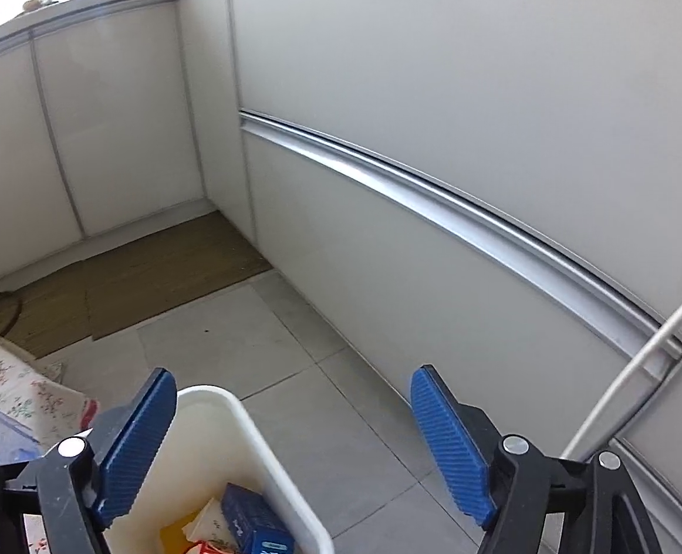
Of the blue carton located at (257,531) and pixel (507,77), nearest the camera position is pixel (507,77).
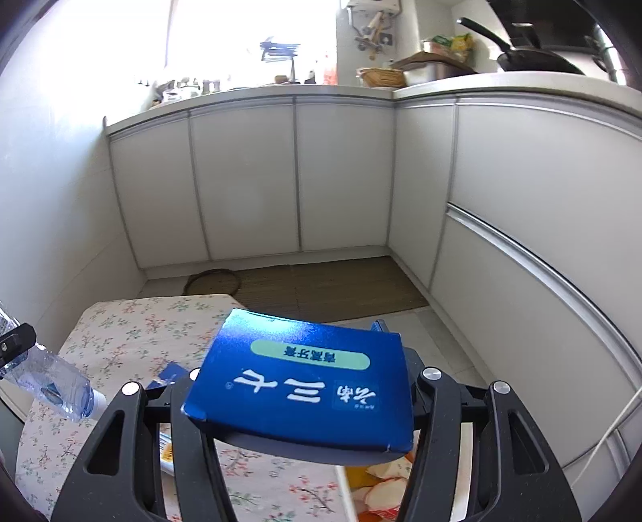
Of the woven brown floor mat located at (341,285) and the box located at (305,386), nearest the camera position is the box.
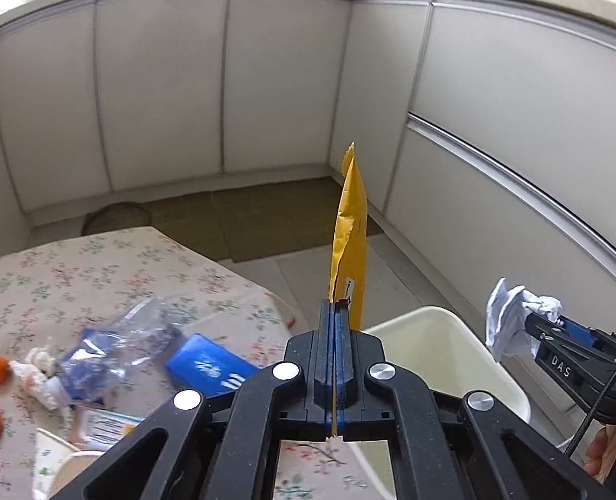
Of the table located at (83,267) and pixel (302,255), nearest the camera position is the table located at (83,267).
